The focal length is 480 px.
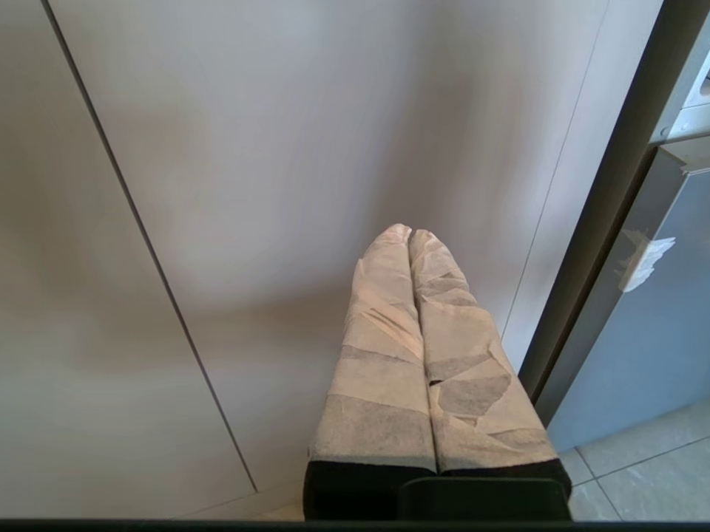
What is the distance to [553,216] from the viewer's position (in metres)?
0.625

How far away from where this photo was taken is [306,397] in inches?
28.99

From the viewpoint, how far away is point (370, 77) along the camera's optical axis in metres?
0.415

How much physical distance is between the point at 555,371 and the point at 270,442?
50.9cm

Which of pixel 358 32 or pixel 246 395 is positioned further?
pixel 246 395

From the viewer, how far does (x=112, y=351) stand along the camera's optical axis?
53.7 cm

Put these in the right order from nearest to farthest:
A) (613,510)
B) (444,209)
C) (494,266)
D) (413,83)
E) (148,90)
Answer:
(148,90)
(413,83)
(444,209)
(494,266)
(613,510)

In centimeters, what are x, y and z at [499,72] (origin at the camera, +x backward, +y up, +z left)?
(-45.1, 18.1, -13.4)

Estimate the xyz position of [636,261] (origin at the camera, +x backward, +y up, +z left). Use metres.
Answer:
(-0.611, 0.005, -0.358)

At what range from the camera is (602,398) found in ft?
2.978

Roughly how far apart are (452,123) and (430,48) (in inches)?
3.21

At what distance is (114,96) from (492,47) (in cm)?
31.6

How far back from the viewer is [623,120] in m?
0.569

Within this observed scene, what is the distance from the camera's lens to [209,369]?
614 mm

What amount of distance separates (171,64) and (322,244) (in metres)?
0.233

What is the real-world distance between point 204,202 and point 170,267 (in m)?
0.085

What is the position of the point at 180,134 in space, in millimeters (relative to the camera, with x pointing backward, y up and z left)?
(-396, 107, 142)

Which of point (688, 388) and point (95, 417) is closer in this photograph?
point (95, 417)

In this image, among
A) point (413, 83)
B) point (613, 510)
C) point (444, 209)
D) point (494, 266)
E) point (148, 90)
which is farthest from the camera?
point (613, 510)

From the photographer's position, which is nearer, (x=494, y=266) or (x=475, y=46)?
(x=475, y=46)

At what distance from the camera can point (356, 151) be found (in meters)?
0.462

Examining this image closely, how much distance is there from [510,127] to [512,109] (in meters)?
0.020

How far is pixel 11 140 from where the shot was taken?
0.360 metres
